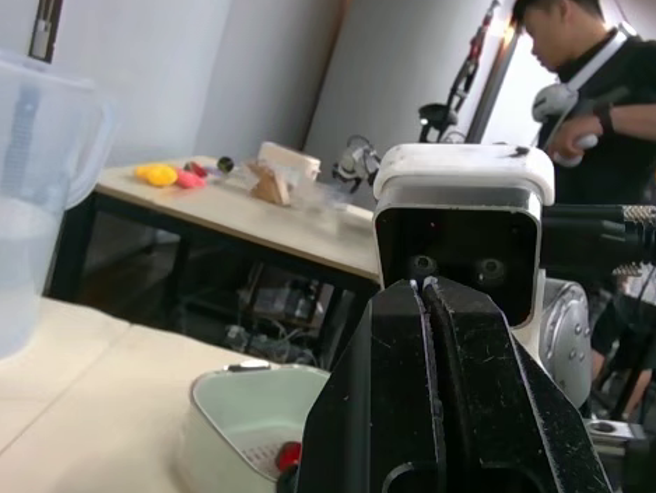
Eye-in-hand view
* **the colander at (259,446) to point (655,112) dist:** 94.4 cm.
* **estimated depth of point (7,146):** 46.8 cm.
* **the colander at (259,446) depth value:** 47.6 cm.
